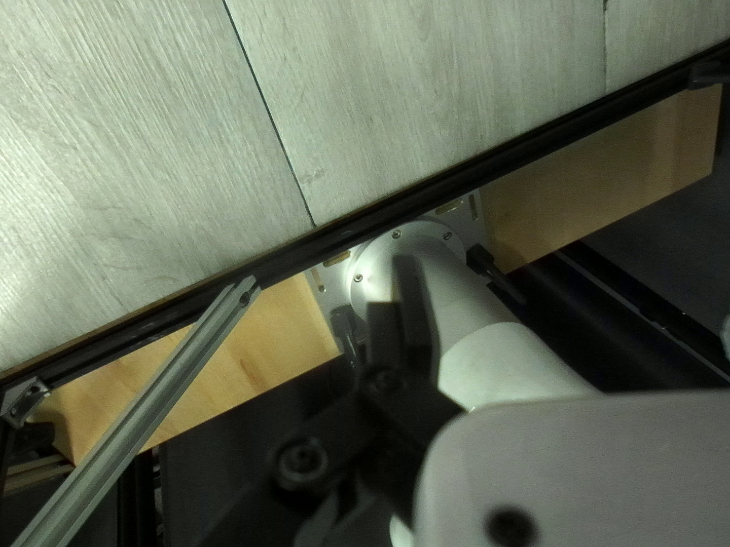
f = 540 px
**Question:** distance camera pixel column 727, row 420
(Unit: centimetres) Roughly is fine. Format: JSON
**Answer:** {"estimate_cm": 8}

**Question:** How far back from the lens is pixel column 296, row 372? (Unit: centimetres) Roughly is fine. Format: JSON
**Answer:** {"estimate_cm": 58}

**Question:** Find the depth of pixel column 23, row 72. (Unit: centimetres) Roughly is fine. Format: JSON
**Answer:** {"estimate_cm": 35}

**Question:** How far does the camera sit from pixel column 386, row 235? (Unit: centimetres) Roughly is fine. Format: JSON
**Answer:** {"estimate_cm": 52}

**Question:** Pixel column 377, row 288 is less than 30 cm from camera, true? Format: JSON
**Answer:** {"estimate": false}

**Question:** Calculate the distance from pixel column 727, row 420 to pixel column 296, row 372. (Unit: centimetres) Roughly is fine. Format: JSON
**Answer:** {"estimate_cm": 52}

